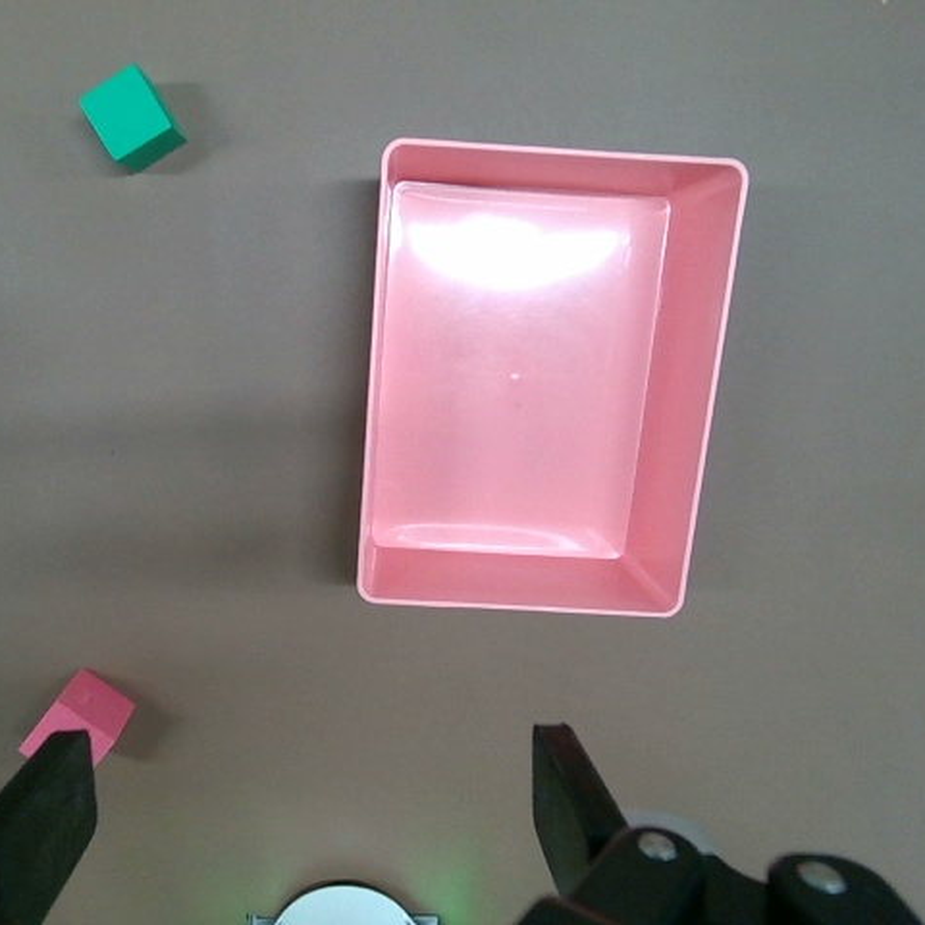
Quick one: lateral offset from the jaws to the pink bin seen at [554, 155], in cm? 13.8 cm right
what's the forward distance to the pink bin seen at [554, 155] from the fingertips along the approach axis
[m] 0.344 m
